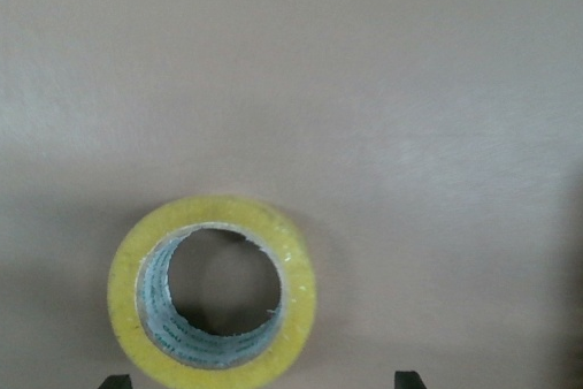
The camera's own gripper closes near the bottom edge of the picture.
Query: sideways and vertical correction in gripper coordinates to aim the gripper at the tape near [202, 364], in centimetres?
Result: Left 3.7 centimetres / down 2.6 centimetres
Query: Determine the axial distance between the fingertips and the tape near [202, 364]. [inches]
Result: 2.8 inches
